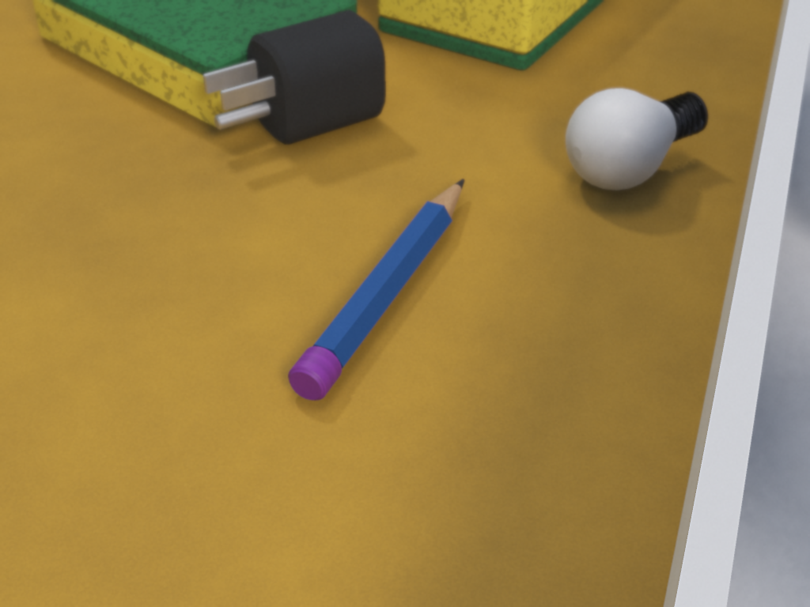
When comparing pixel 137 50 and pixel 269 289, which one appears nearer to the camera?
pixel 269 289

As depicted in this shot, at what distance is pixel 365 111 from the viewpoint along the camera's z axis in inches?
15.17

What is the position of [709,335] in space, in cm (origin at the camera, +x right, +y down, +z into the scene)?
(8.1, 0.9, 31.0)

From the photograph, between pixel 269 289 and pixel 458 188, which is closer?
pixel 269 289

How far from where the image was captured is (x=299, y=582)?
0.25m

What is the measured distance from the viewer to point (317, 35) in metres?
0.37

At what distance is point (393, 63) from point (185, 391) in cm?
18.3

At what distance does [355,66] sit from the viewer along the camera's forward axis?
37.3 cm

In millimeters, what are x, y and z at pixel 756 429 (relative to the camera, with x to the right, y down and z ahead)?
(84, 30, 278)

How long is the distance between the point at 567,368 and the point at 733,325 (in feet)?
0.34

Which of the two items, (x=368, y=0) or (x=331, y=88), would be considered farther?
(x=368, y=0)

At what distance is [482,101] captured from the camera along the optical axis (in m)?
0.41

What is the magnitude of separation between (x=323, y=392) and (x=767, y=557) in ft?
0.36

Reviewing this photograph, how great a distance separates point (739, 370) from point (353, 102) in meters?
0.22

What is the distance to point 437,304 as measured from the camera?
320mm

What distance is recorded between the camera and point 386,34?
1.470ft

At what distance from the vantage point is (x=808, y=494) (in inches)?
10.33
